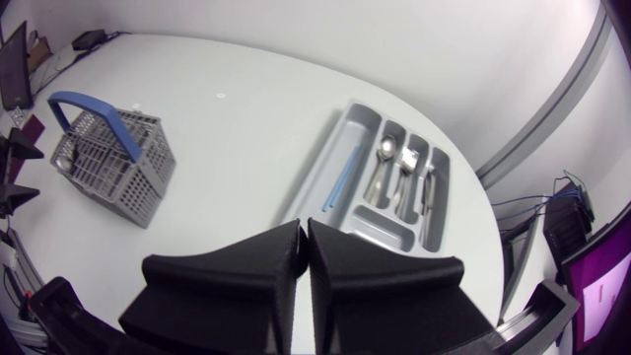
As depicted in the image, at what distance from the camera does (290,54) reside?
0.67 m

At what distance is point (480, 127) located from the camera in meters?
0.65

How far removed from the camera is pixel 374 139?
1.459 feet

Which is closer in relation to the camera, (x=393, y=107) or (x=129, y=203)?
(x=129, y=203)

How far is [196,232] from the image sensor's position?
0.32 m

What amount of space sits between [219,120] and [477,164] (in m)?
1.01

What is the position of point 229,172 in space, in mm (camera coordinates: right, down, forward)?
(-141, 11, 395)

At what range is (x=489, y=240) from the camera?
41.8 centimetres

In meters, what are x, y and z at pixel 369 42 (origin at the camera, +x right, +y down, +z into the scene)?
(0.183, -0.360, 0.567)

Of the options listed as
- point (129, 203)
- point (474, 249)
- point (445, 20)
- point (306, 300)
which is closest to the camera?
point (129, 203)

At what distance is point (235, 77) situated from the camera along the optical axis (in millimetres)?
550

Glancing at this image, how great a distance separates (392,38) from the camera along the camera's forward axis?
533 millimetres

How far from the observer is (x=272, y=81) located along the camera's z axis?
0.56m

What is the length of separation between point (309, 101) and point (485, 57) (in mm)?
565

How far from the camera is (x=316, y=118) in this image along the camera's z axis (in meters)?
0.52

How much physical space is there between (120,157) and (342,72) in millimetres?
646

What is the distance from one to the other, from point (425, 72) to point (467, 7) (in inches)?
10.37

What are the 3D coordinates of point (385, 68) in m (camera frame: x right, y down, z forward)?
(0.247, -0.303, 0.619)

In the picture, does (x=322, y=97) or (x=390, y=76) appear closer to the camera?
(x=322, y=97)

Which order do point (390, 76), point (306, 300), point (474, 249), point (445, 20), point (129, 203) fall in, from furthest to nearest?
point (390, 76), point (445, 20), point (474, 249), point (306, 300), point (129, 203)

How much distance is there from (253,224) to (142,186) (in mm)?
190

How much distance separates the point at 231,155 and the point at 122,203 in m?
0.23

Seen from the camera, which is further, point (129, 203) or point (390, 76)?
point (390, 76)
